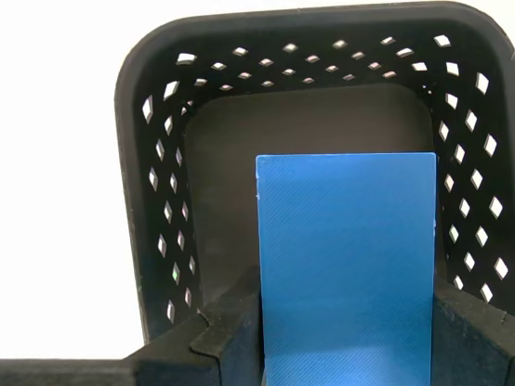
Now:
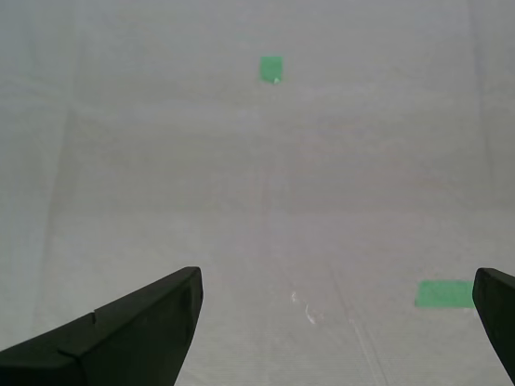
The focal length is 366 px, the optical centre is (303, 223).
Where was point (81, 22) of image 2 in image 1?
out of view
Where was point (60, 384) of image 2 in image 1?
on the gripper
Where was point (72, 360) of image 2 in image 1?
on the gripper
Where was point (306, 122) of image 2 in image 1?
out of view
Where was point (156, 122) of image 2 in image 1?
out of view
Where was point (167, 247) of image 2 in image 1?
out of view
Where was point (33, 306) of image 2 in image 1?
out of view
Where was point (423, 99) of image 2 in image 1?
out of view
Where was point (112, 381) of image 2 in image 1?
on the gripper
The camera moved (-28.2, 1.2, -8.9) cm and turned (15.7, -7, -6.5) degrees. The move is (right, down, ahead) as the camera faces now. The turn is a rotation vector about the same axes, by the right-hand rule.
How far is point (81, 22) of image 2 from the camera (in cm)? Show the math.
Match in image 1: out of view, so can't triangulate
Estimated depth ≈ 31.3 cm
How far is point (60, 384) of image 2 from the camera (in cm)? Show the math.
Match in image 1: it moves with the camera, so can't triangulate
Estimated depth ≈ 5.4 cm
